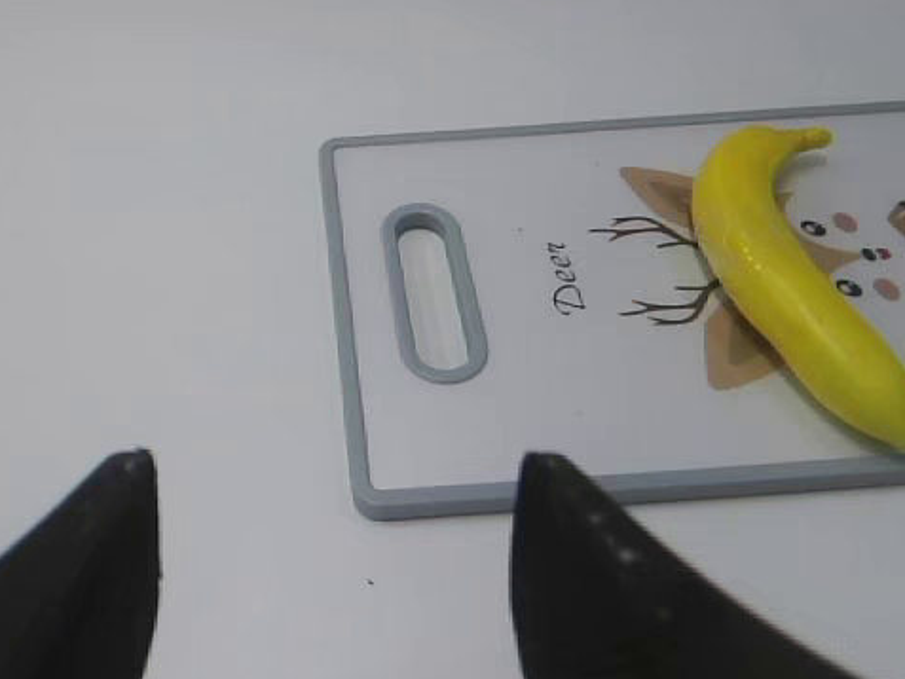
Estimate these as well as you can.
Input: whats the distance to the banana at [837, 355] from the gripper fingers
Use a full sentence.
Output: The straight-line distance between the gripper tips and the banana at [837, 355] is 33.5 centimeters.
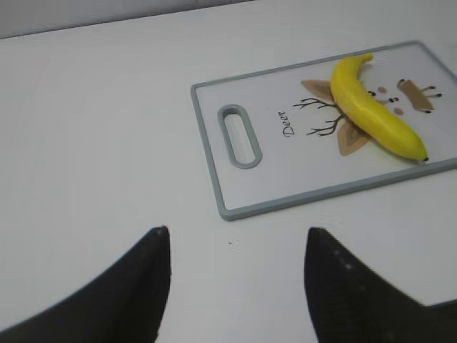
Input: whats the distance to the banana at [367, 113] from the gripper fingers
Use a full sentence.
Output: The straight-line distance between the gripper tips and the banana at [367, 113] is 34.5 centimeters.
